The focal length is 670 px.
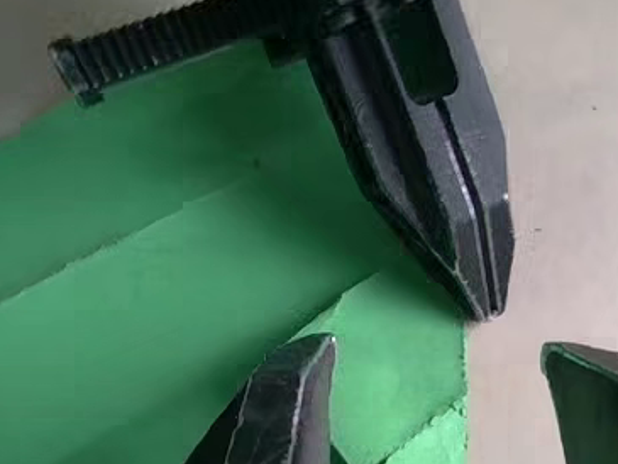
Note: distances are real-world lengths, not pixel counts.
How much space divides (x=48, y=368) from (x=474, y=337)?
0.092 metres

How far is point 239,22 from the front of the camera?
0.144 metres

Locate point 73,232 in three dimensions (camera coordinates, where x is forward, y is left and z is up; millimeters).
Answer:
(156, 52, 0)

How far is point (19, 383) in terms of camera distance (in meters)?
0.139

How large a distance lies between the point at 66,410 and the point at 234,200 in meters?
0.060

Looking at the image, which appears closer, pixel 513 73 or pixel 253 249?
pixel 253 249

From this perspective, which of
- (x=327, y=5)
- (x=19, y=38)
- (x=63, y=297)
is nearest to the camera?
(x=327, y=5)

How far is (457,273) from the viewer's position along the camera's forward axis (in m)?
0.143

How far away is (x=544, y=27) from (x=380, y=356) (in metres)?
0.129

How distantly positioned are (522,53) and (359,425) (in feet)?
0.427

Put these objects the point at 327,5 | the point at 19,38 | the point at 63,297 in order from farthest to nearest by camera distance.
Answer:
1. the point at 19,38
2. the point at 63,297
3. the point at 327,5

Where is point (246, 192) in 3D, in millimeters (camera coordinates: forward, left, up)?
(167, 15, 9)

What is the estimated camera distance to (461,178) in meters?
0.139

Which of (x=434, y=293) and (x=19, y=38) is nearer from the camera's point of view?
(x=434, y=293)

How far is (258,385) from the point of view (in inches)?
3.14

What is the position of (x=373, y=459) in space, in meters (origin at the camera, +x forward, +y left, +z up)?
(0.135, -0.013, -0.047)

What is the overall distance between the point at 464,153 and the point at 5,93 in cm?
11.3

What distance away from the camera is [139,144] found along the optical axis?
0.170 m

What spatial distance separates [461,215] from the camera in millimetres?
139

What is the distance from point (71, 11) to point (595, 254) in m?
0.155

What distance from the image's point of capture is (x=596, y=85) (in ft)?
0.660

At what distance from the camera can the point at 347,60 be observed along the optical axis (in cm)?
13.6

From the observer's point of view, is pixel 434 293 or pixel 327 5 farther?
pixel 434 293
